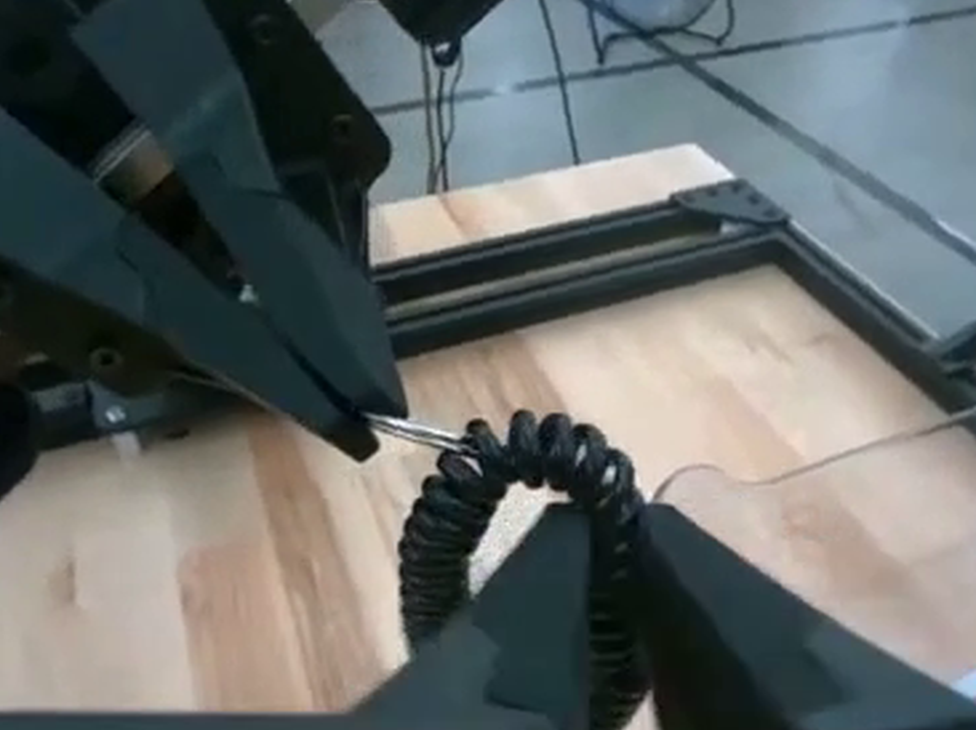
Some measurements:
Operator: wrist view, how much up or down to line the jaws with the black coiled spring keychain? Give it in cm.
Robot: Go 0.9cm up.
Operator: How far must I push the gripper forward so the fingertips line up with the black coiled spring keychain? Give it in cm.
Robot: Still 0.6cm.
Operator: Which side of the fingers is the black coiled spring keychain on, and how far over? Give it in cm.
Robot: It's 0.7cm left.
